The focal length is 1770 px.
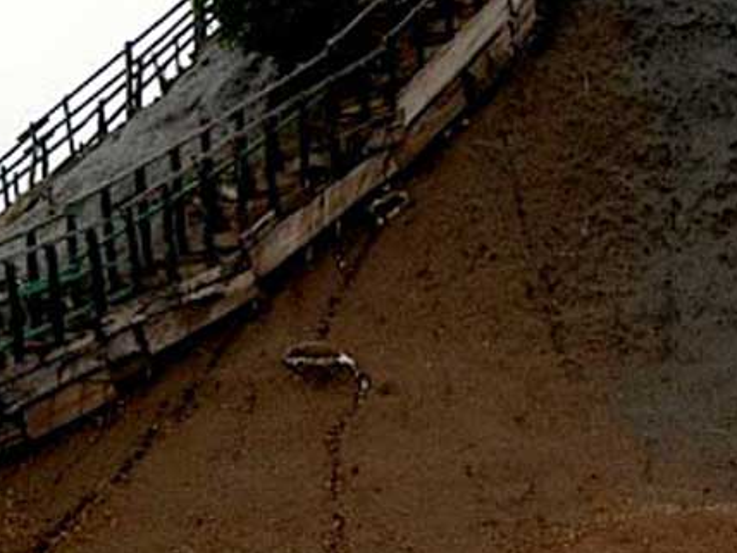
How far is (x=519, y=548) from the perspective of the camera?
1150 centimetres

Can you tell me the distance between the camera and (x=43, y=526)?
41.2 feet

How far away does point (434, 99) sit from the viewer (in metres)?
16.4

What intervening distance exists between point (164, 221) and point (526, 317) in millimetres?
3199

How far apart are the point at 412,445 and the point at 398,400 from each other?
632mm

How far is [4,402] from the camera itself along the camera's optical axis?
44.2ft

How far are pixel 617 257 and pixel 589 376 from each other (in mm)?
1636

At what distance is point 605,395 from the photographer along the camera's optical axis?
13.5m

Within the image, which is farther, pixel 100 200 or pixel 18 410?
pixel 100 200

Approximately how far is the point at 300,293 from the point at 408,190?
1698 mm

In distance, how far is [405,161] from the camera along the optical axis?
1608cm

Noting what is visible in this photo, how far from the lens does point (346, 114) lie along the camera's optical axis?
16.6m

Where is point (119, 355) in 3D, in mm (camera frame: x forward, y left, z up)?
(13926, 1905, -609)

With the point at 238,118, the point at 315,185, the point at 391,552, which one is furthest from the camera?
the point at 238,118

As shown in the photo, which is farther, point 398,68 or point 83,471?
point 398,68

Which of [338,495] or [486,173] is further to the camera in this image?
[486,173]

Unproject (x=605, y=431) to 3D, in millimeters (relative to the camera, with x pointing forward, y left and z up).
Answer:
(12995, -1744, -1144)

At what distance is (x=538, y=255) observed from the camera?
15.1m

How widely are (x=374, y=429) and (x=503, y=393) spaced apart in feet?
3.57

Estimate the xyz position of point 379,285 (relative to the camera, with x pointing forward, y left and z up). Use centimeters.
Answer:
(1486, -10, -7)

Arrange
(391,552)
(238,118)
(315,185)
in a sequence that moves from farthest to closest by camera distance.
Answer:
(238,118)
(315,185)
(391,552)

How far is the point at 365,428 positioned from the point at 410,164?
3677 millimetres

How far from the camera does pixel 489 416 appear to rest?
43.4ft
